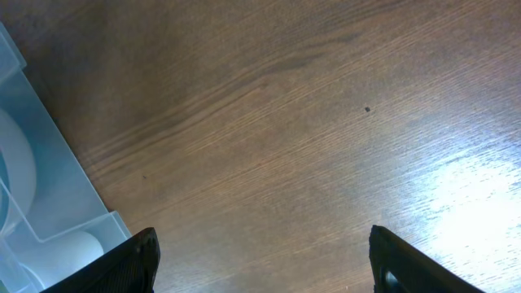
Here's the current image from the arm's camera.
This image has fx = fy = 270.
So how far away from us is the container at (60, 229) in this picture? Report lengths in cm. A rough figure will do. Digits only.
Answer: 34
